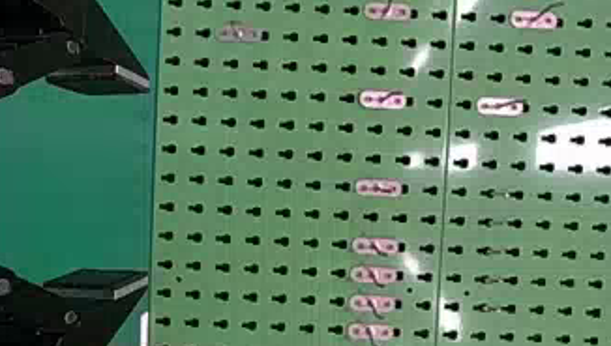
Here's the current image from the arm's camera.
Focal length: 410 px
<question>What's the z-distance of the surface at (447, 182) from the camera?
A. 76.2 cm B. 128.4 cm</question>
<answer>A</answer>
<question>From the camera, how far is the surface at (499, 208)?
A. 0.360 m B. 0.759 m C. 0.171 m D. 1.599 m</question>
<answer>B</answer>
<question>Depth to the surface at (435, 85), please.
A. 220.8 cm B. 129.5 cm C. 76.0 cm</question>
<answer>C</answer>
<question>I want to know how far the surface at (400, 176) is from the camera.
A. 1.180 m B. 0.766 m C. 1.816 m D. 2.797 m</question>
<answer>B</answer>
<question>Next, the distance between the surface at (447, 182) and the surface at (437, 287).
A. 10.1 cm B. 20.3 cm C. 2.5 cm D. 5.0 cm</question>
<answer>B</answer>
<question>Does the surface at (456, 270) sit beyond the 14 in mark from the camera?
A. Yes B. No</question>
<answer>A</answer>
